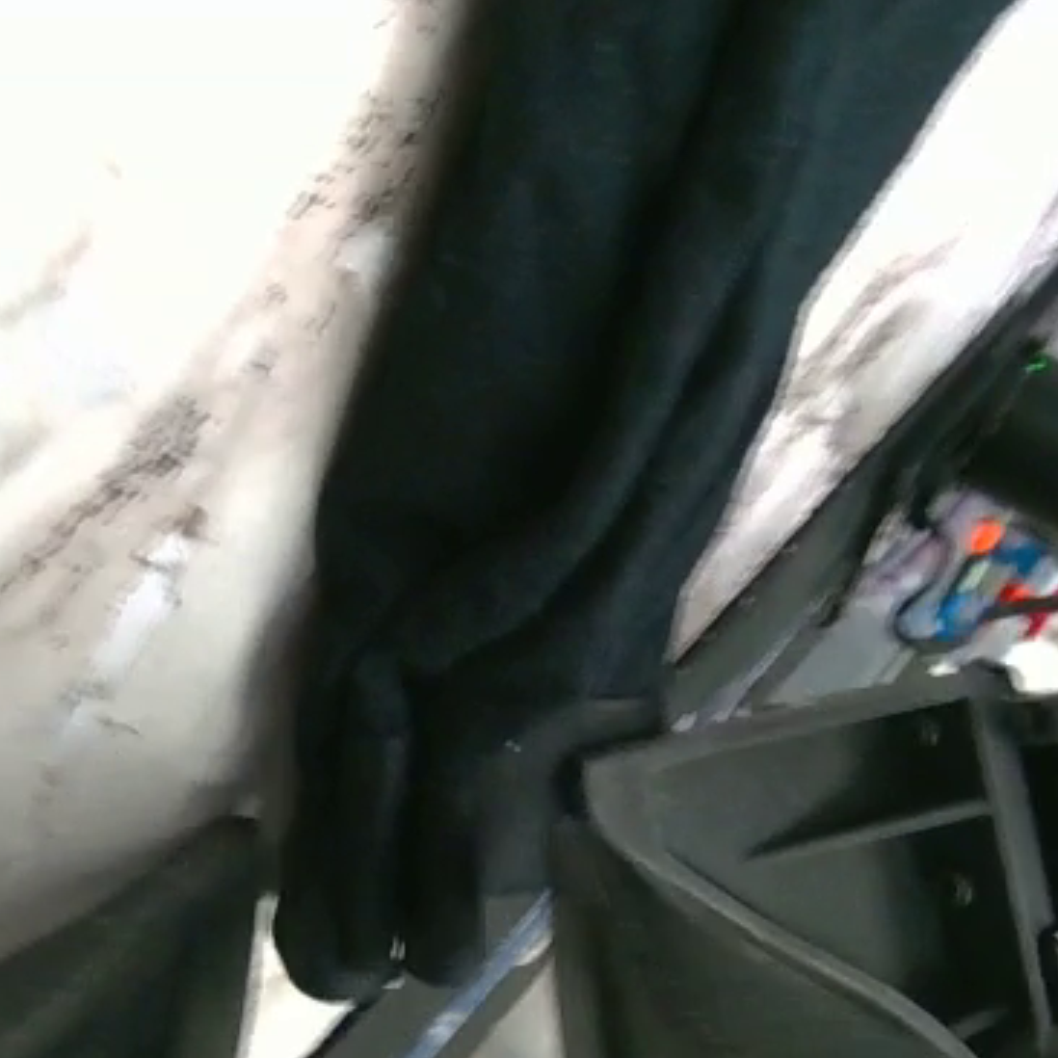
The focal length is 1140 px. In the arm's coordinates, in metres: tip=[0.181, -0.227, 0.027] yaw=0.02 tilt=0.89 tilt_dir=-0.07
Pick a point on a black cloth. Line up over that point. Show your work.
Black cloth: at (674, 154)
Where the gripper would land: (378, 831)
Offset right in the picture ≈ 0.047 m
Offset up in the picture ≈ 0.072 m
Picture right, in the arm's axes = (cos(yaw), sin(yaw)) = (cos(0.02), sin(0.02)) = (1.000, 0.020)
Picture up, in the arm's axes = (-sin(yaw), cos(yaw)) = (-0.020, 1.000)
Move = offset right × picture right + offset up × picture up = 0.047 × (1.000, 0.020) + 0.072 × (-0.020, 1.000) = (0.046, 0.073) m
New position = tip + move = (0.181, -0.227) + (0.046, 0.073) = (0.227, -0.154) m
Length of the move = √(0.046² + 0.073²) = 0.086 m
Lined up before moving (within 0.02 m)? 0.086 ≥ 0.02, so no
